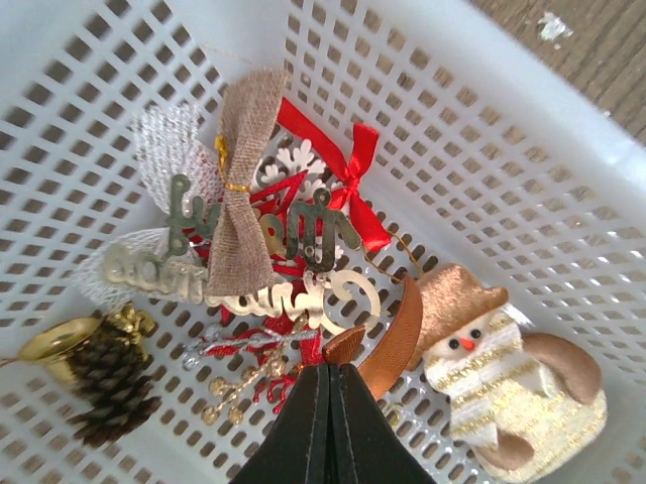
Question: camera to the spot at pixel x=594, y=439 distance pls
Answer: Around 20.7 centimetres.

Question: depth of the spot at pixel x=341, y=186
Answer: Around 21.4 centimetres.

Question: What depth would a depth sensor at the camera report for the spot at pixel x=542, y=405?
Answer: Around 20.2 centimetres.

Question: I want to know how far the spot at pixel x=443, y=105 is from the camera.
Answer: Around 14.3 centimetres.

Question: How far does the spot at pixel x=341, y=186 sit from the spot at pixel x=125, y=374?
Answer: Around 14.6 centimetres.

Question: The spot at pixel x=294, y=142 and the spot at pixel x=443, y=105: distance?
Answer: Around 9.9 centimetres.

